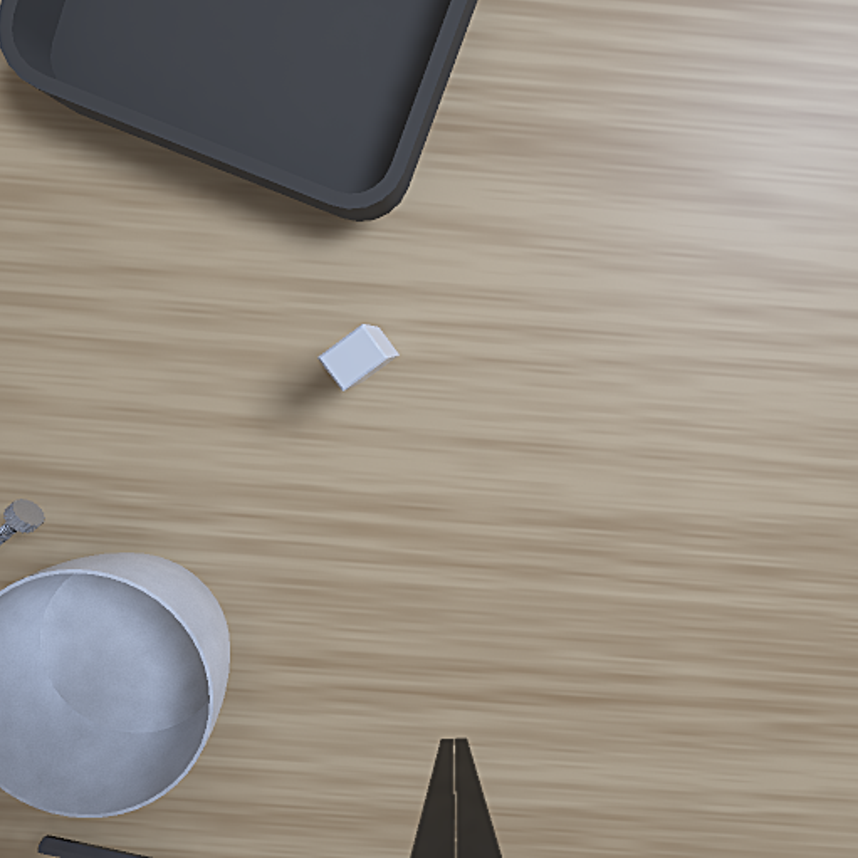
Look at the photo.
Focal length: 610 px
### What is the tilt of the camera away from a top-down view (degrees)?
8 degrees.

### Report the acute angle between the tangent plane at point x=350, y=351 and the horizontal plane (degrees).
0 degrees.

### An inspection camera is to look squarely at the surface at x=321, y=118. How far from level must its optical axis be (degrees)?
90 degrees.

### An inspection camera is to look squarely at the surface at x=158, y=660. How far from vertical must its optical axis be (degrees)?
0 degrees.

